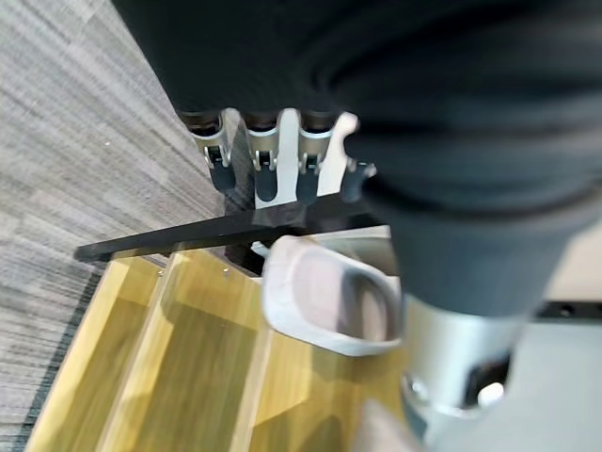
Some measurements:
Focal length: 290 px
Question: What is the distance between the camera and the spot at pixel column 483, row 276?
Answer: 66 millimeters

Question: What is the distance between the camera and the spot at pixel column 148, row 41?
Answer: 61 millimeters

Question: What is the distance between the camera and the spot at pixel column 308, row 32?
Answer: 53 millimeters

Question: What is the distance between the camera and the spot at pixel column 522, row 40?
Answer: 40 millimeters

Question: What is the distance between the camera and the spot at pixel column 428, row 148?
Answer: 53 millimeters

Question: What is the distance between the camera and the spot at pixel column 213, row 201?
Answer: 727 millimeters

